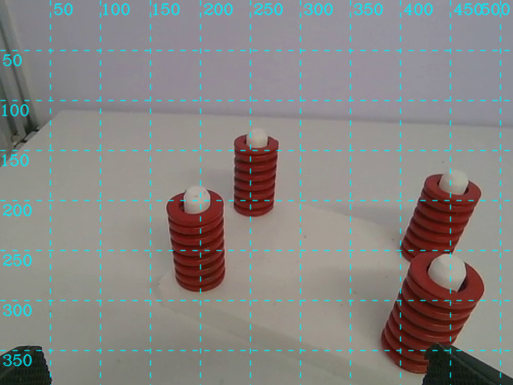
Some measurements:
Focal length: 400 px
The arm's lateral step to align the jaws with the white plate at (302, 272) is 4.4 cm to the right.
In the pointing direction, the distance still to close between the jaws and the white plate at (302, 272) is 13.9 cm.
